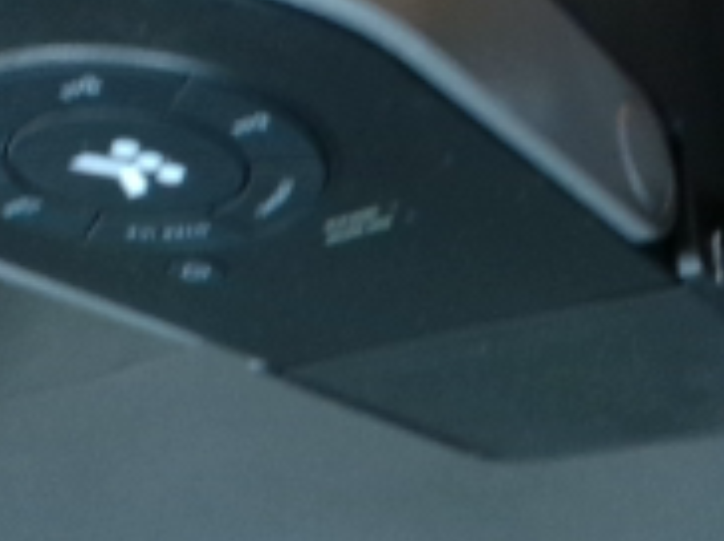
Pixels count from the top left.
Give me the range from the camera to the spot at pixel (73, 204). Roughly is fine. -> 0.22m
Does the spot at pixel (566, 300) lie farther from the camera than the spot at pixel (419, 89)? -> Yes
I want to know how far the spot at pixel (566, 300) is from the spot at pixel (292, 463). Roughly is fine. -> 0.34m
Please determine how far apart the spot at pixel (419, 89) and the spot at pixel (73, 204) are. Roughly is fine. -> 0.07m
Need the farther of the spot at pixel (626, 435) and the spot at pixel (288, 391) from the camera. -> The spot at pixel (288, 391)
